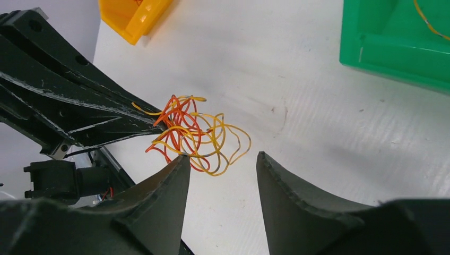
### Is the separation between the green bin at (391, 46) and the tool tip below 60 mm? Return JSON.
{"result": false}

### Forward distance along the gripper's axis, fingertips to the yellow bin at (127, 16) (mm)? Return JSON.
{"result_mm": 354}

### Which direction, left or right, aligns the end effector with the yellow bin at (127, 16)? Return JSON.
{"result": "left"}

